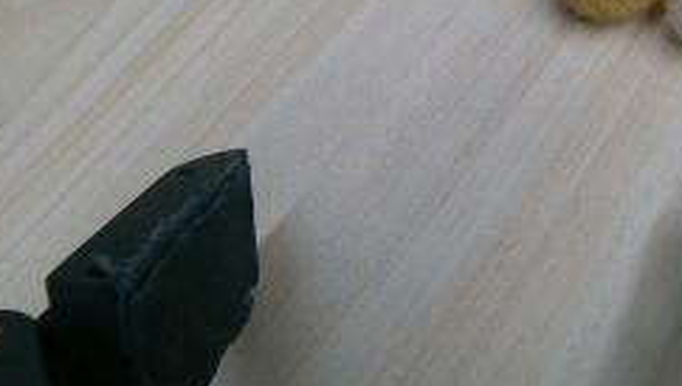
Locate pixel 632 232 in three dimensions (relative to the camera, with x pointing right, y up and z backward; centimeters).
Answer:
(5.0, -0.7, -10.0)

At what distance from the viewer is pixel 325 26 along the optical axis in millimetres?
126

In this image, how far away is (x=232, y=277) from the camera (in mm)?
82

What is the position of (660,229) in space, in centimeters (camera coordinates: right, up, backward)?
(5.5, -0.7, -9.9)

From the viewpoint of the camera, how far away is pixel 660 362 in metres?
0.091

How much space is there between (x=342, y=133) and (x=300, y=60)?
0.76 inches

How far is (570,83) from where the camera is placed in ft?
0.369

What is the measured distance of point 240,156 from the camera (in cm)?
8.6

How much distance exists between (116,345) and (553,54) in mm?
92

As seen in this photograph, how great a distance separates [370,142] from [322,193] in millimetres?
13

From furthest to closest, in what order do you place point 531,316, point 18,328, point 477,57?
1. point 477,57
2. point 531,316
3. point 18,328

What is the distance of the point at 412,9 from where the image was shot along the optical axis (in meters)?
0.125

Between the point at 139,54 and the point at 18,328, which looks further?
the point at 139,54

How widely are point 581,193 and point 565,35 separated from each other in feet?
0.115

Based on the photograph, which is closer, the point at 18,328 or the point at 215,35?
the point at 18,328

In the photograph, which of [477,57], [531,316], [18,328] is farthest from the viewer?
[477,57]

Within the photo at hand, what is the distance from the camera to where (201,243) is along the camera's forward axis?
74 mm

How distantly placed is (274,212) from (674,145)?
0.242ft

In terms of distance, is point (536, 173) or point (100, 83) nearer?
point (536, 173)

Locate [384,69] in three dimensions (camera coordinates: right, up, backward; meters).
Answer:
(0.009, 0.025, -0.120)

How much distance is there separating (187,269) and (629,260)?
0.070 meters

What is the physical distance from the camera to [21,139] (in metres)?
0.125

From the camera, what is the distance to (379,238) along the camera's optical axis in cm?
10.7
